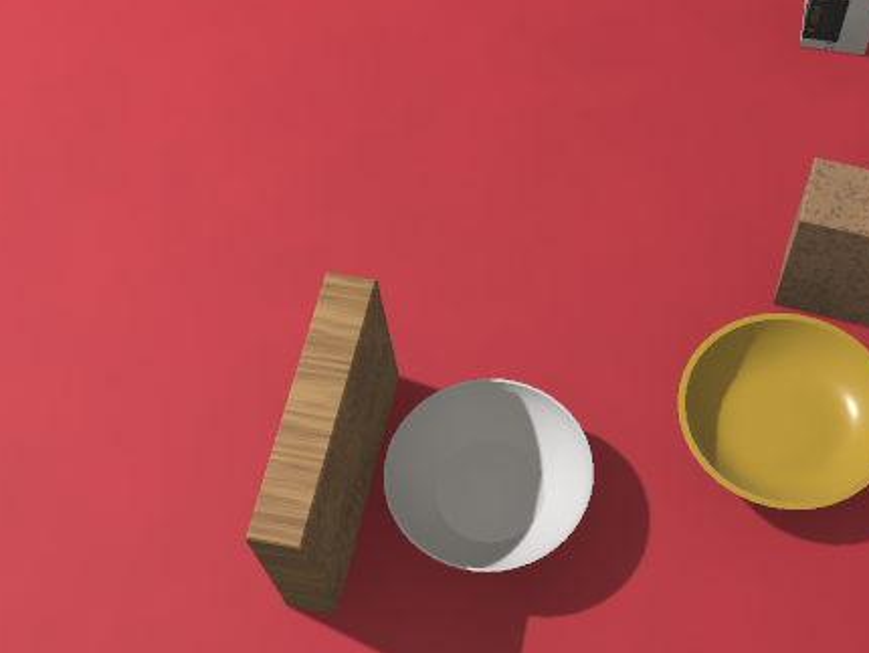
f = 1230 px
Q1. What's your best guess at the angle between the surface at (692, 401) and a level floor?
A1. About 50 deg.

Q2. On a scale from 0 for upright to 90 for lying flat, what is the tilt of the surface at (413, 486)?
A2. About 48 deg.

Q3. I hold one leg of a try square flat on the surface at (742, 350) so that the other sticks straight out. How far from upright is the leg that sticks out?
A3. About 44 deg.

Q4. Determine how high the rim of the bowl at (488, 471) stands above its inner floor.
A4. About 2.0 cm.

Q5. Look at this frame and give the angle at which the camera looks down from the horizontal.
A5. About 59 deg.

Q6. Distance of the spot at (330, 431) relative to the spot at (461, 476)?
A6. About 8.6 cm.

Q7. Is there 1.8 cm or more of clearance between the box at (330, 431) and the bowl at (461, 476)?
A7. No.

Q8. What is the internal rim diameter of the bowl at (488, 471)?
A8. About 8.2 cm.

